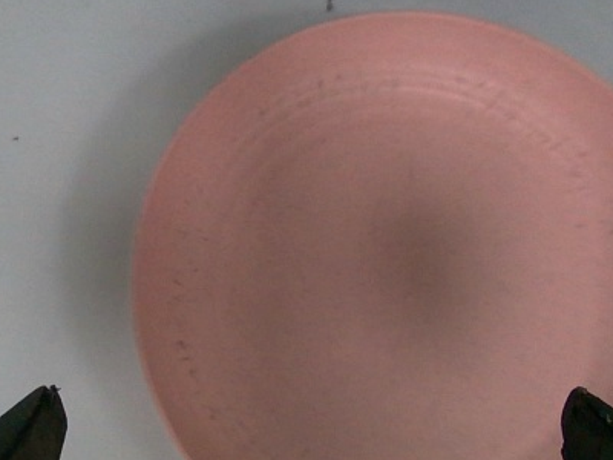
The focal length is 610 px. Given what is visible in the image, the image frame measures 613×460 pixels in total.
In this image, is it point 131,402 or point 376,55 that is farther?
point 376,55

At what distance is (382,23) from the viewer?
10.61 inches

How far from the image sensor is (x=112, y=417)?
0.766 feet

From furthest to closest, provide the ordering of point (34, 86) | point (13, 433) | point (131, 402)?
1. point (34, 86)
2. point (131, 402)
3. point (13, 433)

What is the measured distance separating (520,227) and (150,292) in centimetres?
16.2

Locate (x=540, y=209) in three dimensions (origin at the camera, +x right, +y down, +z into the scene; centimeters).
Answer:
(10.2, -0.9, 28.2)

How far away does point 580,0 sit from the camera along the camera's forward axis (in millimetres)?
323

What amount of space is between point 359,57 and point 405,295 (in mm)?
105

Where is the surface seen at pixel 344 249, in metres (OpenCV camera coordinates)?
(0.016, 0.008, 0.266)

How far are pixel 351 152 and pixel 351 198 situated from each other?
2.1cm

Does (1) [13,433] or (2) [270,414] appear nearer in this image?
(1) [13,433]

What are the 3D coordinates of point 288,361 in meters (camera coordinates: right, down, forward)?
(-0.007, 0.053, 0.248)

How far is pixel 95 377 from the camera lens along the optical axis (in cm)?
23.7

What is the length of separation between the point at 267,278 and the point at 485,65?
134mm

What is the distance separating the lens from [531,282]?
0.27 meters

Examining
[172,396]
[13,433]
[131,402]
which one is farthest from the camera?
[131,402]

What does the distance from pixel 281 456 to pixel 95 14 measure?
0.22m

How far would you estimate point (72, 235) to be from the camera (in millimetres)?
253

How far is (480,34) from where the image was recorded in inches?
10.86

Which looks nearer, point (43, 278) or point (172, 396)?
point (172, 396)

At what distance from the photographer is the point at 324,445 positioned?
240 millimetres

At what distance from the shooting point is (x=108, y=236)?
25.5cm

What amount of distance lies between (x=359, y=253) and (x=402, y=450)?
8.2 cm
